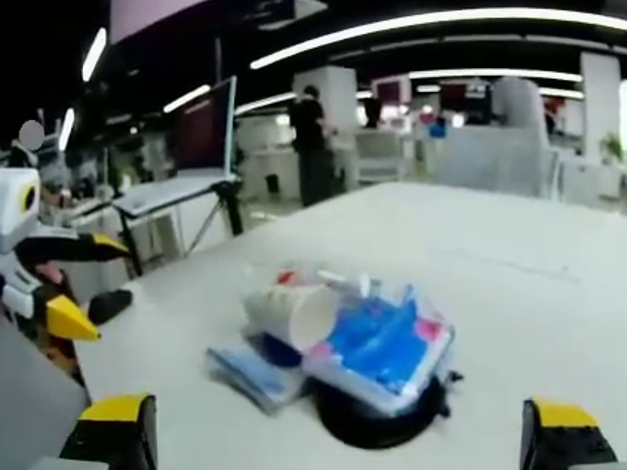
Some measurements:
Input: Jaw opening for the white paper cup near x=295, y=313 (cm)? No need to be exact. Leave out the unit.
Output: 6
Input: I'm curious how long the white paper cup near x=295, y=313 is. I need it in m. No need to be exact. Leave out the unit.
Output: 0.10
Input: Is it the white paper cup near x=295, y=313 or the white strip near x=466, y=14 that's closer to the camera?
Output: white paper cup
